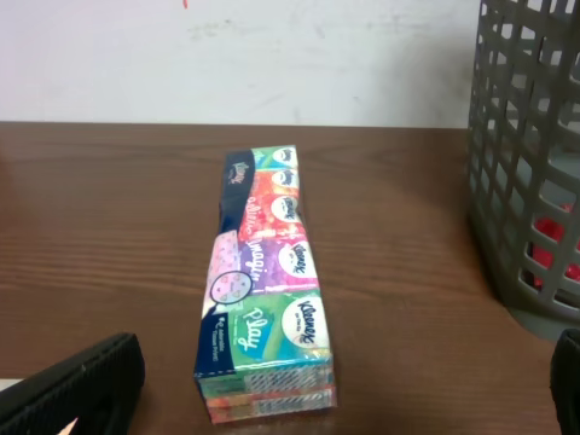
Order the spot at [469, 359] and the spot at [250, 120] by distance to the camera: which is closest?
a: the spot at [469, 359] b: the spot at [250, 120]
a: the spot at [469, 359]
The spot at [278, 334] vs the spot at [390, 306], which is nearer the lens?
a: the spot at [278, 334] b: the spot at [390, 306]
a: the spot at [278, 334]
What distance is the spot at [502, 177] from the camera at?
a: 2.0 inches b: 11.0 inches c: 6.2 inches d: 3.6 inches
b: 11.0 inches
Does the spot at [195, 132] lie farther from the camera than the spot at [131, 305]?
a: No b: Yes
b: Yes
Now find how far the spot at [250, 120] is from the spot at [278, 334].
a: 12.4 inches b: 25.5 inches c: 17.7 inches
c: 17.7 inches
How far is it from the spot at [469, 359] over to the spot at [502, 177]?
a: 3.6 inches b: 5.3 inches
b: 5.3 inches
how far apart the spot at [390, 306] and the spot at [131, 305]
a: 8.0 inches b: 12.5 inches
a: 8.0 inches
